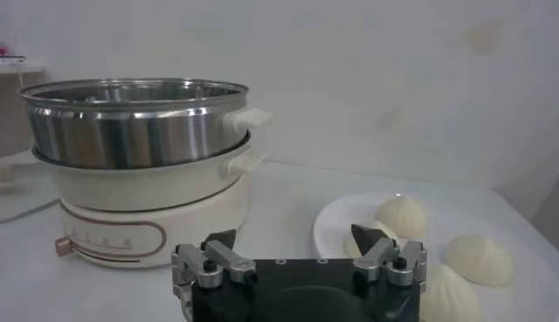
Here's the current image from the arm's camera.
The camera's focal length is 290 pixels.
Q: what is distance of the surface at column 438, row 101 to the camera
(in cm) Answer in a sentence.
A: From the lens, the surface at column 438, row 101 is about 62.6 cm away.
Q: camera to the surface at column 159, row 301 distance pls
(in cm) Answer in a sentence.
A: The range from the camera to the surface at column 159, row 301 is 33.6 cm.
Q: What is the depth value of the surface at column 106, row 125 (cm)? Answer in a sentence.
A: The z-distance from the camera to the surface at column 106, row 125 is 29.7 cm.
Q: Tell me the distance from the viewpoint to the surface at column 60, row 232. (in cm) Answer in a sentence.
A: From where the picture was taken, the surface at column 60, row 232 is about 44.7 cm away.
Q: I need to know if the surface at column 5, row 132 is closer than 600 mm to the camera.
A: No
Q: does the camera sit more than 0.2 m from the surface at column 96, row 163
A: Yes
